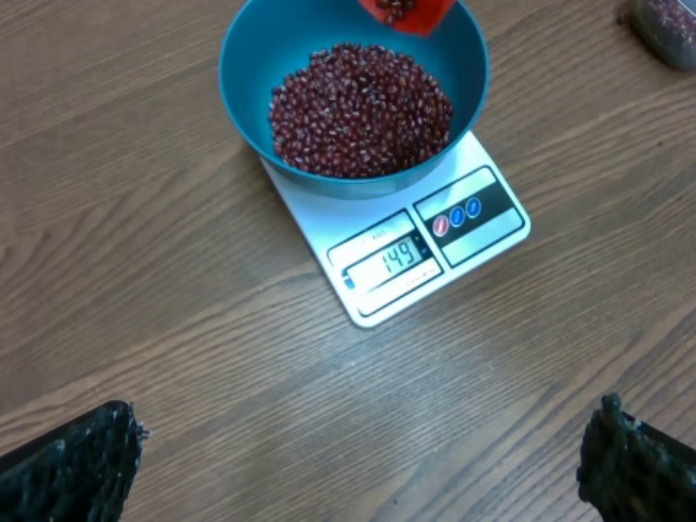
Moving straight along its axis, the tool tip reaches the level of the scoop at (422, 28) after 194 mm.
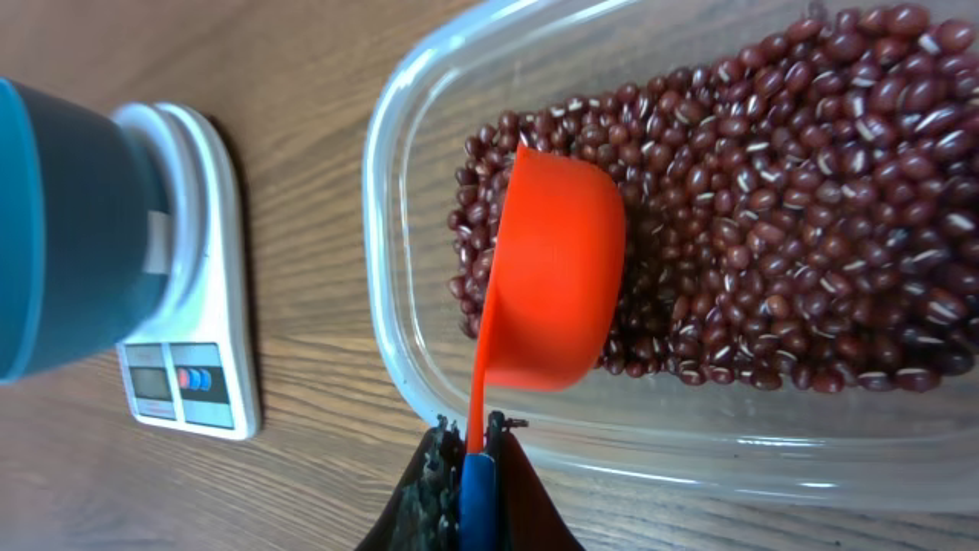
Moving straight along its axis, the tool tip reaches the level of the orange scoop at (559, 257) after 33 mm.
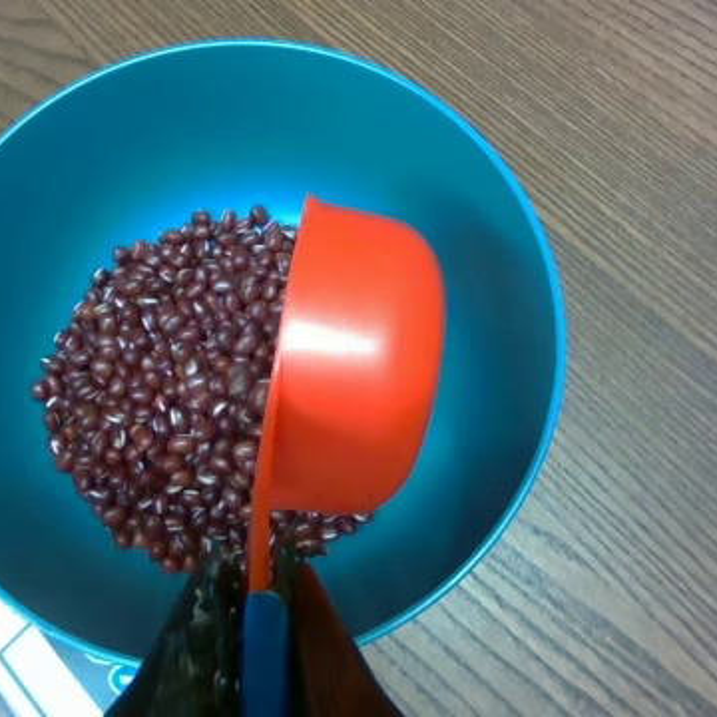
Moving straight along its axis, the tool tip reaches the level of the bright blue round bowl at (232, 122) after 147 mm.
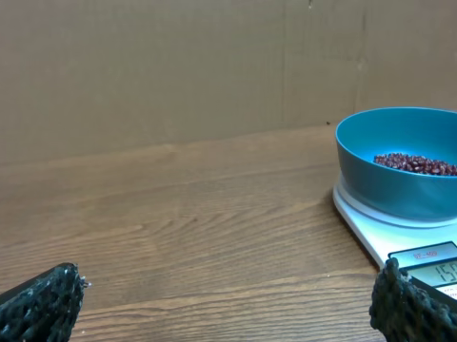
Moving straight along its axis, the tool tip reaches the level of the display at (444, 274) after 133 mm.
